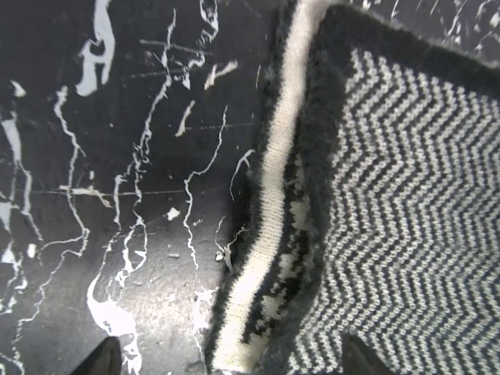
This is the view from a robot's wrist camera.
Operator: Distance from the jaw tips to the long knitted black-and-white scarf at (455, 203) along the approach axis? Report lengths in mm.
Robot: 100
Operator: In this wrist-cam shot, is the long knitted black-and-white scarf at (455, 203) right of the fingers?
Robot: yep
